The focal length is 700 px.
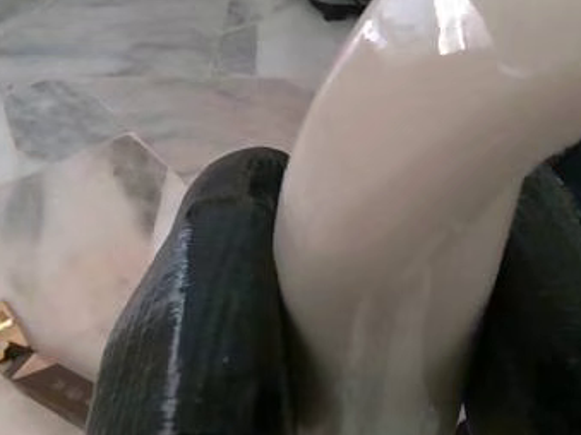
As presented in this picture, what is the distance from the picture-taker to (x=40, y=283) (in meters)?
0.944

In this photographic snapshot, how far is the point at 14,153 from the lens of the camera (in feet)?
3.644

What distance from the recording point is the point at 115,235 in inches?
39.75

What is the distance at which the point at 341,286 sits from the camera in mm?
65

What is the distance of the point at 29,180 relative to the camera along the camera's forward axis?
1.072 meters

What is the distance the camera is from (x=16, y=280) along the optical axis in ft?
3.093

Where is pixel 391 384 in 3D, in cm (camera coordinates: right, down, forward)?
(1.0, 1.7, 7.0)

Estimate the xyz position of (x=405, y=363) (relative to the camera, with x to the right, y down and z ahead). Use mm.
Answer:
(11, 14, 69)

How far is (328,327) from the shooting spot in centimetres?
6.7

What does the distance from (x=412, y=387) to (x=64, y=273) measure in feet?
3.105

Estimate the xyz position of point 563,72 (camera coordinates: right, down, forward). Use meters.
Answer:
(0.032, -0.017, 0.082)

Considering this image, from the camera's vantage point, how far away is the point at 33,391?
81.2 centimetres

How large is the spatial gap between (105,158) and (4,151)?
0.540ft

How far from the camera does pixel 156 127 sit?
1179mm
